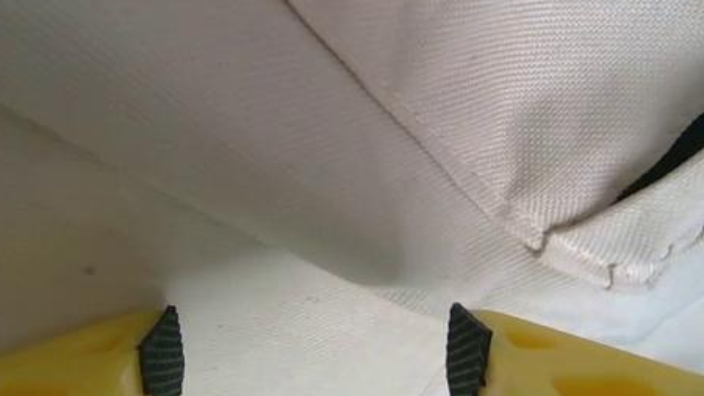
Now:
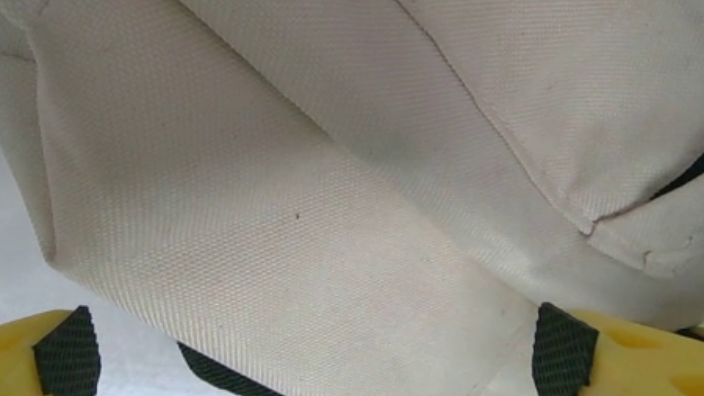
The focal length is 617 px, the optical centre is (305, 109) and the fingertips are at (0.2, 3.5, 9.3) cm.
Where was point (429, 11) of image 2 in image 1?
out of view
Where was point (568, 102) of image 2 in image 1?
[499, 77]
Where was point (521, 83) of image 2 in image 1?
[432, 54]
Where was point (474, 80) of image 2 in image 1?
[360, 53]
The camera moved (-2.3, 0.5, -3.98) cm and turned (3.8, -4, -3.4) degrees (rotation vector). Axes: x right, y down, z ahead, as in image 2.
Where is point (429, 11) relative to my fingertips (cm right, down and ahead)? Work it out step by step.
In image 1: out of view, so can't triangulate
Depth ≈ 12.4 cm
Right of the camera = (x − centre x) × depth ÷ focal length = (429 − 305) × 12.4 ÷ 617 = 2.5 cm
Down from the camera = (y − centre y) × depth ÷ focal length = (11 − 109) × 12.4 ÷ 617 = -2.0 cm
From the fingertips = (right, down, depth) − fingertips = (2.5, -2.0, 12.4) − (0.2, 3.5, 9.3) = (2.3, -5.5, 3.1) cm
Between the fingers? no
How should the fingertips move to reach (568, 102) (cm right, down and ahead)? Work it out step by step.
In image 1: (499, 77)
Lens distortion: small
Without the rotation = (499, 77) rotated by (-3.8, 4, 3.4) degrees = (548, 131)
Parallax in y = 131 − 102 = 29 px
Pixels from centre = 131 − 109 = 22 px
Depth = (focal length × move down − pixels from centre × move ahead) ÷ parallax = (617 × 0.5 − 22 × (-3.98)) ÷ 29 = (308.5 − (-87.56)) ÷ 29 = 396.06 ÷ 29 = 13.7 cm
Right of the camera = (x − centre x) × depth ÷ focal length = (568 − 305) × 13.7 ÷ 617 = 5.8 cm
Down from the camera = (y − centre y) × depth ÷ focal length = (102 − 109) × 13.7 ÷ 617 = -0.2 cm
From the fingertips = (right, down, depth) − fingertips = (5.8, -0.2, 13.7) − (0.2, 3.5, 9.3) = (5.6, -3.7, 4.4) cm
Between the fingers? no
